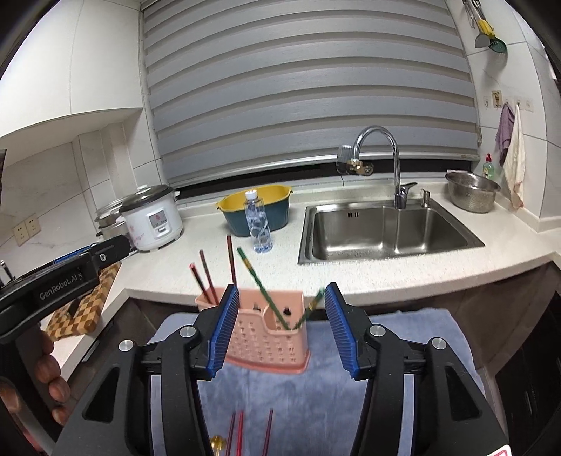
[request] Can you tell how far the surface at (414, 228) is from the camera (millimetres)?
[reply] 799 mm
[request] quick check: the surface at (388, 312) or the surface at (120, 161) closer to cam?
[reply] The surface at (388, 312)
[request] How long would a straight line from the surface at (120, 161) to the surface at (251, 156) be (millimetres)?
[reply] 767 mm
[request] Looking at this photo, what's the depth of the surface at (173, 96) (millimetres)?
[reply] 836 mm
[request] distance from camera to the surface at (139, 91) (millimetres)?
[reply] 769 mm
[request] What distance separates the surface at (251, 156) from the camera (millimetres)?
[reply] 949 mm
